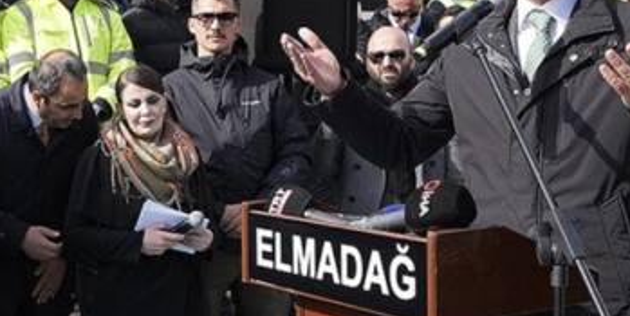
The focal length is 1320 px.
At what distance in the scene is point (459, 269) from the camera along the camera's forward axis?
7.49 feet

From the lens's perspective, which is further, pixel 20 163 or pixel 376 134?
pixel 20 163

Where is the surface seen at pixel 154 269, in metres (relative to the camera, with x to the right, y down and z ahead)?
(-0.53, 0.37, 4.40)

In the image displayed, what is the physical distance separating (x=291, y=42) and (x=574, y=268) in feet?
2.75

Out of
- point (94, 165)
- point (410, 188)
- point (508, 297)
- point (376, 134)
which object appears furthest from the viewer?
point (410, 188)

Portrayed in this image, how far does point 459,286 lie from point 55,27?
333 cm

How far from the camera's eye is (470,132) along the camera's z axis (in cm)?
275

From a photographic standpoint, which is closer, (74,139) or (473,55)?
(473,55)

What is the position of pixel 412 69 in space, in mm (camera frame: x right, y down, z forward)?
(389, -353, 5264)

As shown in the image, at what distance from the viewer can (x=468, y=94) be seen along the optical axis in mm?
2763

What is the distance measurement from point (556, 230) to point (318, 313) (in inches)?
21.5

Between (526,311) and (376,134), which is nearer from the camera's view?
(526,311)

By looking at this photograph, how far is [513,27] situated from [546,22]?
0.23ft

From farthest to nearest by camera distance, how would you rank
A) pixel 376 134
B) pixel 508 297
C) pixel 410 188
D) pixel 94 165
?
pixel 410 188
pixel 94 165
pixel 376 134
pixel 508 297

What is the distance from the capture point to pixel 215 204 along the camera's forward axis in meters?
4.67

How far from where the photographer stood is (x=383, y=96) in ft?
16.2

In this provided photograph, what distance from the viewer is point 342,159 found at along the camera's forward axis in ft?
17.4

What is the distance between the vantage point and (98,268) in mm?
4438

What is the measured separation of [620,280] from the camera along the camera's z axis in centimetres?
257

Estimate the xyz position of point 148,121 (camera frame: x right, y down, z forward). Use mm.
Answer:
(-553, -120, 4422)

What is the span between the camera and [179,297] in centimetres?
443

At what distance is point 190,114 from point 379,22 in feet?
5.63

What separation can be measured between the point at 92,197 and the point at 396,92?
1355mm
